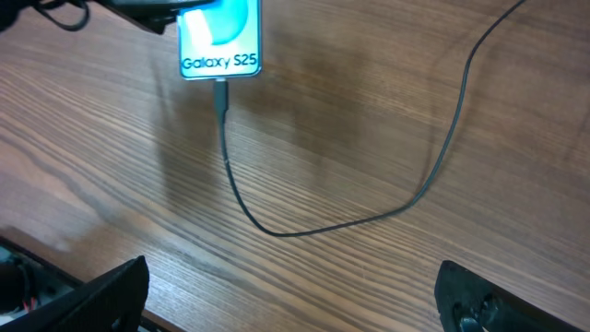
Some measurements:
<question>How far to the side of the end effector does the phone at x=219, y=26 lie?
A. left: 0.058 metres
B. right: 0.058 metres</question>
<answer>A</answer>
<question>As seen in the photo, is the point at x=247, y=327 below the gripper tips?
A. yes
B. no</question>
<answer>A</answer>
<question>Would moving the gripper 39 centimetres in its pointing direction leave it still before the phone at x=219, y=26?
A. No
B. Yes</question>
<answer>A</answer>
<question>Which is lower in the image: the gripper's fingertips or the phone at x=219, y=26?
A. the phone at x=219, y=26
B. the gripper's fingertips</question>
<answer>B</answer>
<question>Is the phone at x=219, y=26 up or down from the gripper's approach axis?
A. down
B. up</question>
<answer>B</answer>
